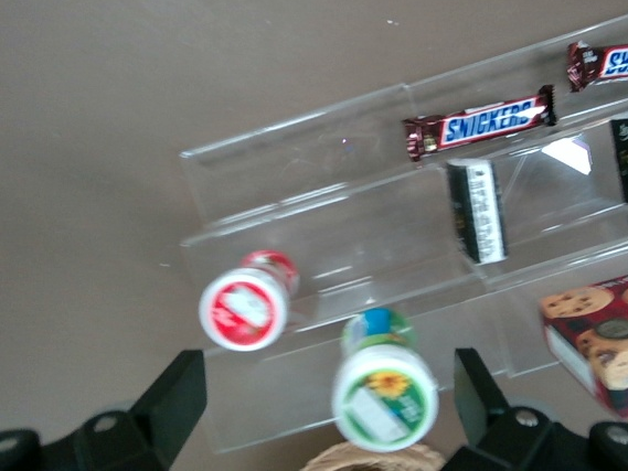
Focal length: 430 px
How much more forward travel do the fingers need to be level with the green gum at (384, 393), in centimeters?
6.5 cm
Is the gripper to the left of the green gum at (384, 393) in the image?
Yes
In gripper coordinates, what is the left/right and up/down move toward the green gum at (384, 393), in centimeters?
Right: 2.3 cm; down: 5.5 cm
